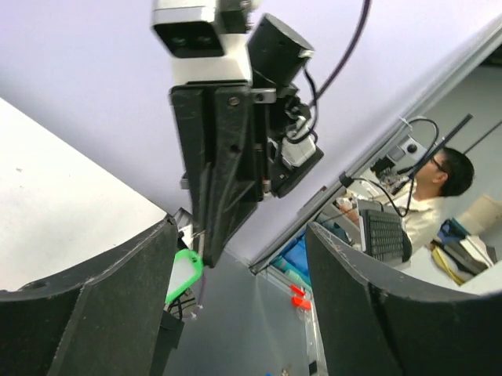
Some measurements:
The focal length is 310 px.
Input: Which way should the end effector shift to line up with the green key at pixel (185, 273), left or right?
Output: left
